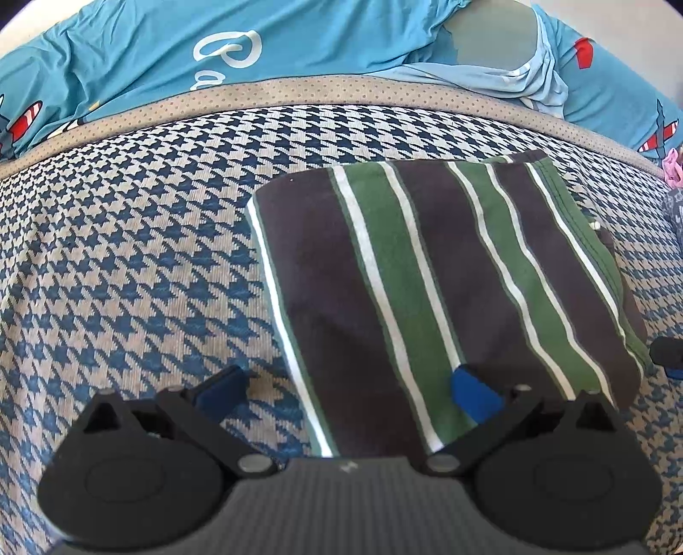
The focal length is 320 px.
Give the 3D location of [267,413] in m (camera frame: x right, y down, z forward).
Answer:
(-0.039, 0.057, 0.144)

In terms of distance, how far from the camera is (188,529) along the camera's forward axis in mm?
38

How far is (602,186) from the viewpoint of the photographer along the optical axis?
0.281 m

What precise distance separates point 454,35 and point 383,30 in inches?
3.32

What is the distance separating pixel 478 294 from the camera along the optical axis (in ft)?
0.544

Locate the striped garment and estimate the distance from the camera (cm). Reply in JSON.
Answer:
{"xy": [431, 299], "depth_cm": 16.0}

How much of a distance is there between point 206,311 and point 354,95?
0.857 feet

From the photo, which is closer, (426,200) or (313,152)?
(426,200)

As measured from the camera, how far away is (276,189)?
16.3 centimetres

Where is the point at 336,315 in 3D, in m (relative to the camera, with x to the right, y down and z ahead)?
(-0.006, 0.009, 0.151)

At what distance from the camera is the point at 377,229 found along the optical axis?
0.537 ft

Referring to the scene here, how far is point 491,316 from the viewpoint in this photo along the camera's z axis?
0.531ft

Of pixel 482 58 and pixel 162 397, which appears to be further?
pixel 482 58

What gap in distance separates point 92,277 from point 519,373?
0.268m

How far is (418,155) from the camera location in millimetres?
248

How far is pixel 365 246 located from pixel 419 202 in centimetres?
4.3

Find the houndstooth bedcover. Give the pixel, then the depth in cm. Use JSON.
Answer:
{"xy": [128, 265], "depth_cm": 17.4}

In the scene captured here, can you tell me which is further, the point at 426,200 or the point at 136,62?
the point at 136,62

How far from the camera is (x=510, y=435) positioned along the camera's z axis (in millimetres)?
68
